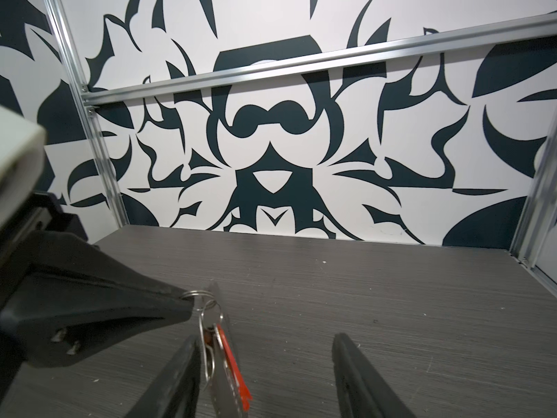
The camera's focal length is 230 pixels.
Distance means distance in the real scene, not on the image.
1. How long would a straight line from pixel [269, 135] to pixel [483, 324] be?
54.4 centimetres
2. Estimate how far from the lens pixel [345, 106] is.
55.0 centimetres
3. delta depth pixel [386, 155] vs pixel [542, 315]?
18.1 centimetres
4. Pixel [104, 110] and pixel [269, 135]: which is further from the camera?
pixel [104, 110]
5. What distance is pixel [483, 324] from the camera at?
37.5 centimetres
